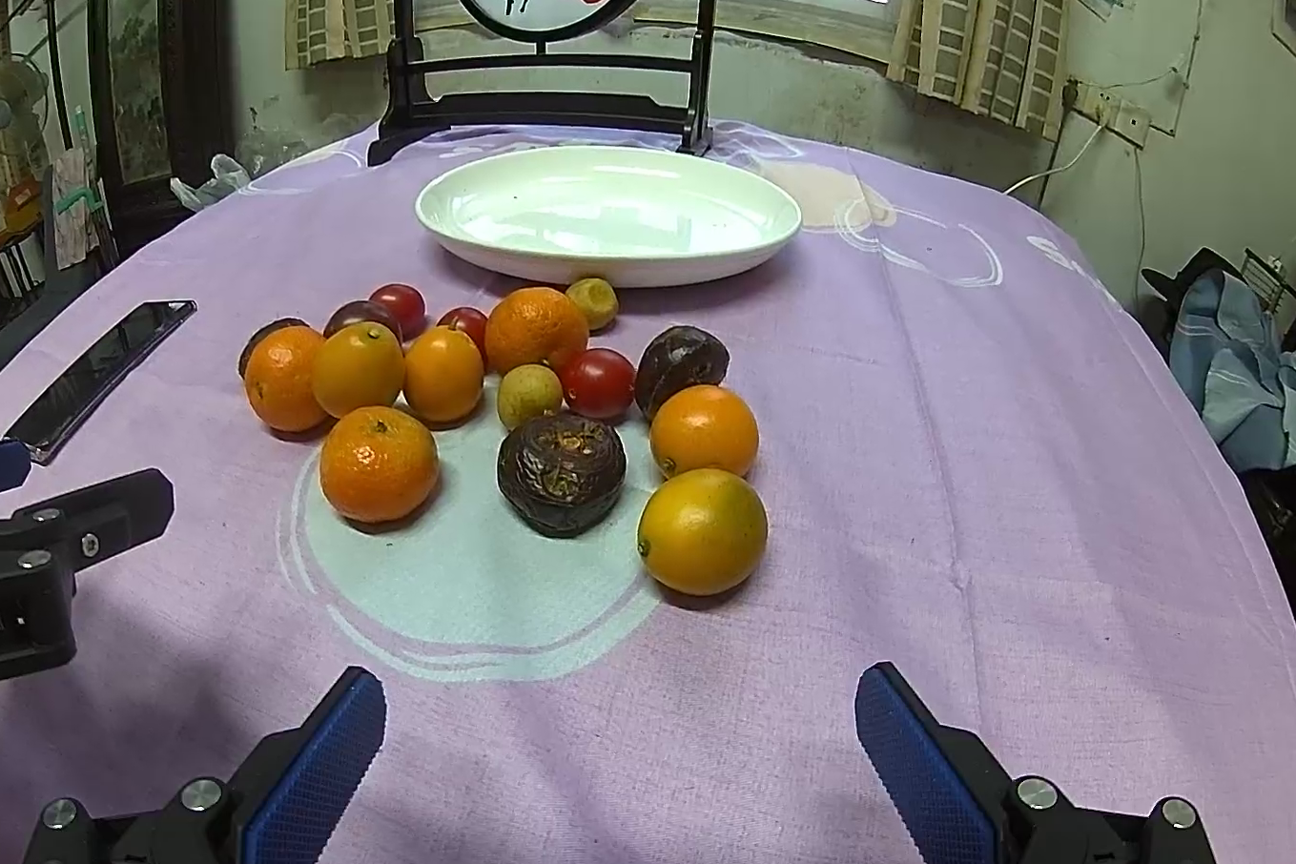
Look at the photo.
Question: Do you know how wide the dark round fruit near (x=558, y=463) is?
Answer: 4.3 centimetres

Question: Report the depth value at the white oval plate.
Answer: 38.8 centimetres or so.

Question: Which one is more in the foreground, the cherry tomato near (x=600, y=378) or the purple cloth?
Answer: That's the purple cloth.

